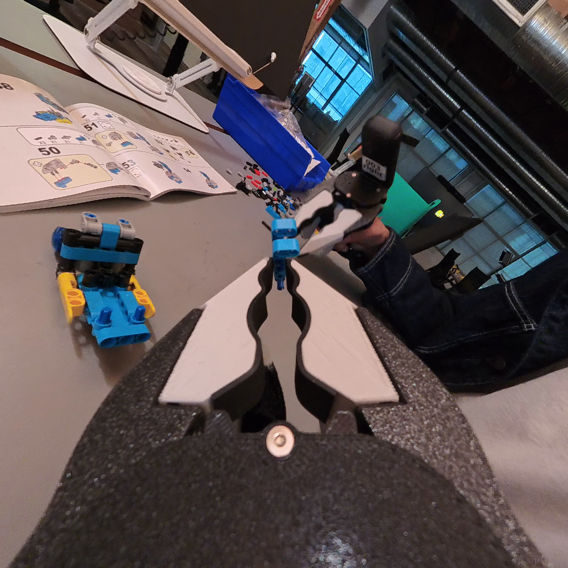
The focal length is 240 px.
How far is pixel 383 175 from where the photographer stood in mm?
326

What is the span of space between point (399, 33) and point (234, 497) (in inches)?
254.01

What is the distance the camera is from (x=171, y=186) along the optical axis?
0.267m

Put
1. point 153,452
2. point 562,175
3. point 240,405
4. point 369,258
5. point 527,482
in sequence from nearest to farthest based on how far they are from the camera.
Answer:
point 153,452, point 240,405, point 527,482, point 369,258, point 562,175

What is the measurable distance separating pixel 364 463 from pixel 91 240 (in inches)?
6.56

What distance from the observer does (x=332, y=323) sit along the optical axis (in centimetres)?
8.8

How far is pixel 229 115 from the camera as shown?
1.929ft

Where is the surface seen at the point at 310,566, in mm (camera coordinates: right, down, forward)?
(4, 43, 37)

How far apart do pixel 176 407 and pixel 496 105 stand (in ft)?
18.990

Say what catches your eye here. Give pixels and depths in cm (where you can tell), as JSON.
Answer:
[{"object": "small blue brick assembly", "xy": [285, 238]}, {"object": "grey table", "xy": [197, 244], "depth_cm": 25.6}, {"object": "blue bin", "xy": [266, 141], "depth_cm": 57.5}, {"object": "open instruction booklet", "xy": [87, 156], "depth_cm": 20.3}]

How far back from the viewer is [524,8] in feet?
7.350

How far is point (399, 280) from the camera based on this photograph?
1.318 ft

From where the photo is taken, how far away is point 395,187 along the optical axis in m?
1.377

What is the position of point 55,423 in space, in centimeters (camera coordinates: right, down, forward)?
(-10.3, 6.3, 11.0)

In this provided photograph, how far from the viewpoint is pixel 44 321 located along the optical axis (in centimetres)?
13.1

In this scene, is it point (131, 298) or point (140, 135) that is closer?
point (131, 298)

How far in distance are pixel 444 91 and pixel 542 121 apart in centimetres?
175.3

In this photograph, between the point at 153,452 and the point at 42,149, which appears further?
the point at 42,149
